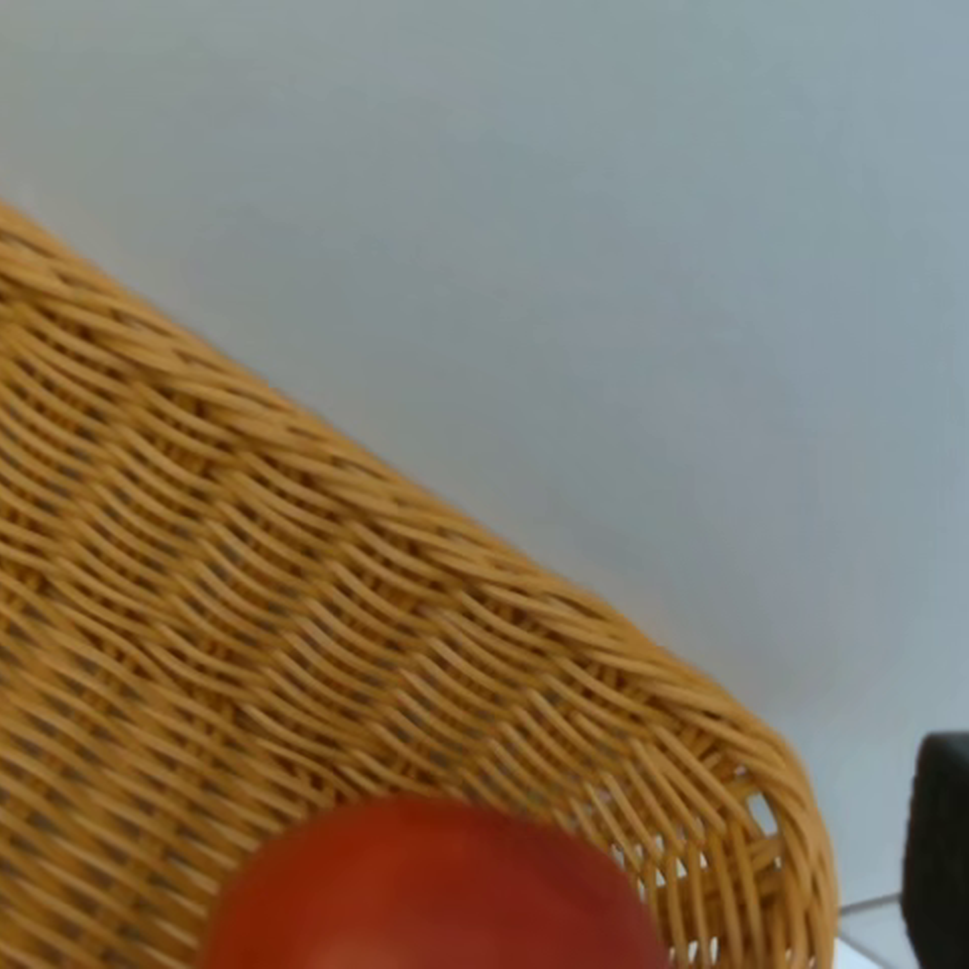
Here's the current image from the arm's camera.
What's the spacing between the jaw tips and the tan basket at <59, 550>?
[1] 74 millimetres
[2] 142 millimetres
2

